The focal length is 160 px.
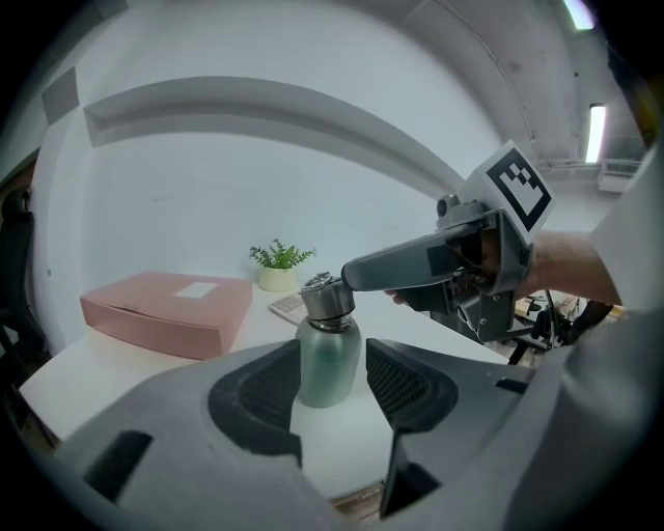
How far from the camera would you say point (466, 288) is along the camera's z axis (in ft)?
0.39

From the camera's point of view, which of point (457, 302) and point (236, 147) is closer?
point (457, 302)

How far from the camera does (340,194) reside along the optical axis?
2.107ft

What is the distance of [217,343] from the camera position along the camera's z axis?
168 millimetres

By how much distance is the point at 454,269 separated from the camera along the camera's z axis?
0.09 metres

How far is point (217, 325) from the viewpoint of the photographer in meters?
0.17

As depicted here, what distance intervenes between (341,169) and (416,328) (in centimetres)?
66.1

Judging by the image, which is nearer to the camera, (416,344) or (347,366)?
(347,366)

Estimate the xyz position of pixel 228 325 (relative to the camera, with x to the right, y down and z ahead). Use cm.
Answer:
(-15.6, 9.2, 20.3)

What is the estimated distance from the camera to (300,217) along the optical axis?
0.60 meters

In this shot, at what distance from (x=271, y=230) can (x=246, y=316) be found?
0.35 m

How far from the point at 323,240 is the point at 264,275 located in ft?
0.92

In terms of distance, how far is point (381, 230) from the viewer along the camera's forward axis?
75.0cm

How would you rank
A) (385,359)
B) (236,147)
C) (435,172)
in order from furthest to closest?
1. (435,172)
2. (236,147)
3. (385,359)

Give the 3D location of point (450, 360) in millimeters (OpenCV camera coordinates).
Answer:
(54, 44, 54)

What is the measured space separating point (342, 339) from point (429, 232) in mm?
1005

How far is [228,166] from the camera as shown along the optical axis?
464 millimetres

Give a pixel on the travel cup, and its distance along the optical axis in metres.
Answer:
[330, 366], 0.130 metres
